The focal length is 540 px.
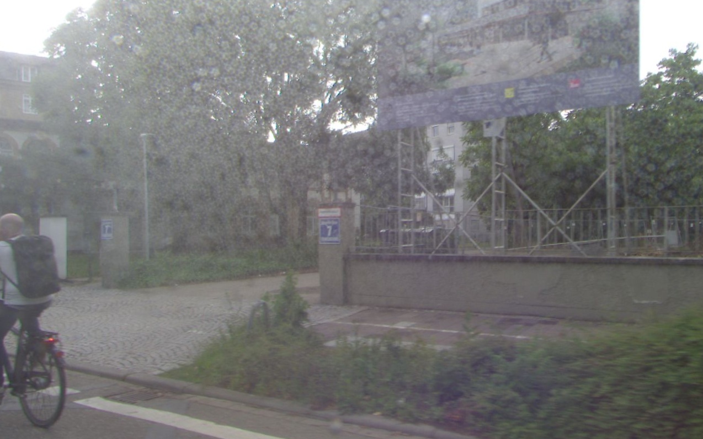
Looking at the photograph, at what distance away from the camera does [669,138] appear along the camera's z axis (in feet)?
99.1

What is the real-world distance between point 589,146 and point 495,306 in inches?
1595

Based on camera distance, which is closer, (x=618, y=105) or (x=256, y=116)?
(x=618, y=105)

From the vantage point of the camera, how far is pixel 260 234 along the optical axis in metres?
41.7

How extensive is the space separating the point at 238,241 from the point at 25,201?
14403 mm

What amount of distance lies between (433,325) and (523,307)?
5.21 feet

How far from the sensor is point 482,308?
9148 mm

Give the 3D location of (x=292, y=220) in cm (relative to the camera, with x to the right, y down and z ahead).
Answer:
(-447, 9, 4272)

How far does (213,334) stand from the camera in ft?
28.3

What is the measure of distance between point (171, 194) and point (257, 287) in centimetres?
1286

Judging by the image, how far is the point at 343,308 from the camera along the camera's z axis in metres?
10.6

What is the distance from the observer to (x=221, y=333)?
8676mm

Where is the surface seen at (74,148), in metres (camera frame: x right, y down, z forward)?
(-14.29, -3.53, 30.25)

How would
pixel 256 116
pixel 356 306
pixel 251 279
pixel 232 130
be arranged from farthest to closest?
1. pixel 232 130
2. pixel 256 116
3. pixel 251 279
4. pixel 356 306

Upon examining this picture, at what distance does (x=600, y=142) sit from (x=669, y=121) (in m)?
14.5

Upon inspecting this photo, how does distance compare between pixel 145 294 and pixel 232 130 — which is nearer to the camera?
pixel 145 294

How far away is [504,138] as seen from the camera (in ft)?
33.0

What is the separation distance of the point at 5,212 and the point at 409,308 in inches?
1036

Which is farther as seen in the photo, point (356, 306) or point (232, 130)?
point (232, 130)

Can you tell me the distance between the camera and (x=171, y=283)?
50.4 feet

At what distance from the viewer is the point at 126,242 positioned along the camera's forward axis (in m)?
15.5

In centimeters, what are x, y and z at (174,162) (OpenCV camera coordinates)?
(-758, -236, 2467)

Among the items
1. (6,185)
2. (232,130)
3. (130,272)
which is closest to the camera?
(130,272)
